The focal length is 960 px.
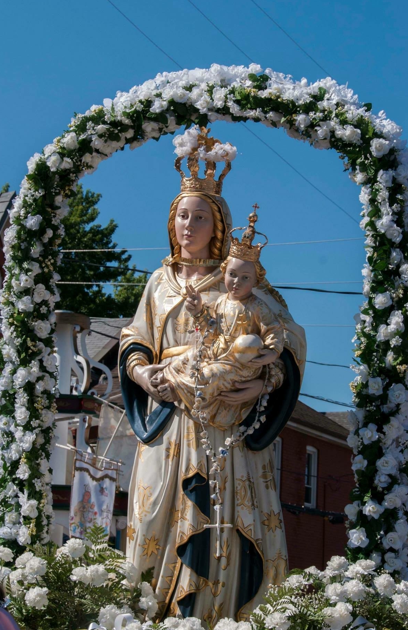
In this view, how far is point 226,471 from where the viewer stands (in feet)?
22.9

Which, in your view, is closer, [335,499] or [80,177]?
[80,177]

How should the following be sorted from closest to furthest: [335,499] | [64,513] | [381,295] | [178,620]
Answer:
[178,620] → [381,295] → [64,513] → [335,499]

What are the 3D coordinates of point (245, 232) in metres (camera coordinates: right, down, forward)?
(0.30, -0.59, 6.91)

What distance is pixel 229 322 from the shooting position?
699 centimetres

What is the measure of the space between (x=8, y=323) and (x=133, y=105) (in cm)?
211

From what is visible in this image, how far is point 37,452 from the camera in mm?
7742

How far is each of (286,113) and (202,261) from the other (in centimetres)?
144

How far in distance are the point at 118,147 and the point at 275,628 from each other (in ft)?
14.5

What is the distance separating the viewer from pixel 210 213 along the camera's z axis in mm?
7441

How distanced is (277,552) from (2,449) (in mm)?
2451

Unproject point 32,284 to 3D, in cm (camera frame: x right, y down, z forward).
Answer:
(-143, -25, 798)

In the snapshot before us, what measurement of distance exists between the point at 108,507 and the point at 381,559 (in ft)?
24.8

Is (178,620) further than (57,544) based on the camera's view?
No

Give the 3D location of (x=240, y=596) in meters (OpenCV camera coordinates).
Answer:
(0.26, 1.99, 6.74)

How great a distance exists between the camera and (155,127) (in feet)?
26.6

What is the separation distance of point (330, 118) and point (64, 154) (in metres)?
2.28

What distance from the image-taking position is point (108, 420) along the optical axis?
18.4 metres

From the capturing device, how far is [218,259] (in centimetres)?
756

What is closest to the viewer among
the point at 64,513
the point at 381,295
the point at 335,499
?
the point at 381,295

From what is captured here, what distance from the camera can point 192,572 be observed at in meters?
6.70

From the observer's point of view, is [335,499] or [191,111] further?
[335,499]

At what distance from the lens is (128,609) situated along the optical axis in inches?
243
